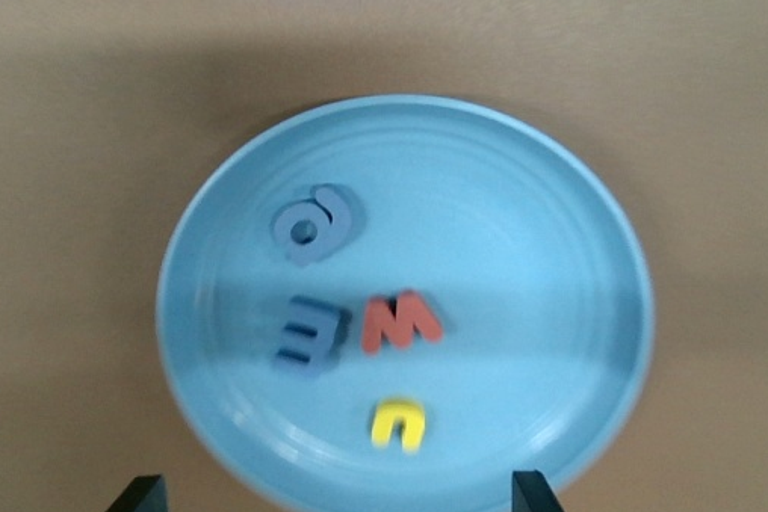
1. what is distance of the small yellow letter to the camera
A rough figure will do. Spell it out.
Ten inches.
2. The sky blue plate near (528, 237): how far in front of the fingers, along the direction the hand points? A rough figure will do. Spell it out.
Three inches.
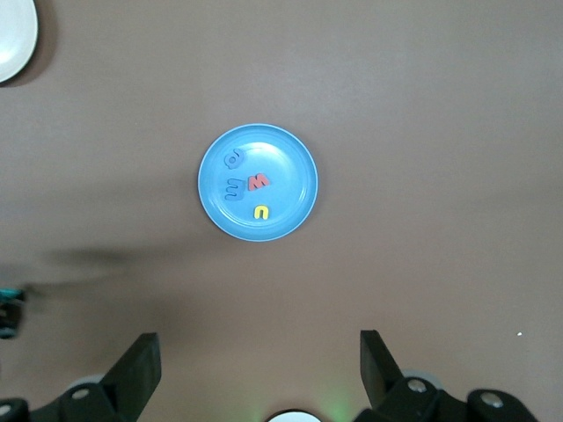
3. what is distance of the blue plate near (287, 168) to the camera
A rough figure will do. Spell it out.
Twenty-three inches.
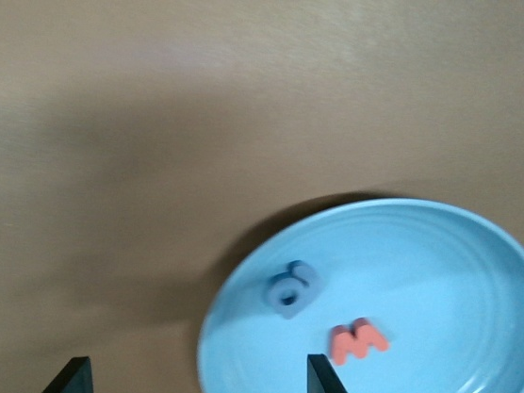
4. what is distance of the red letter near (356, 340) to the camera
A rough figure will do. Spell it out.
Nine inches.
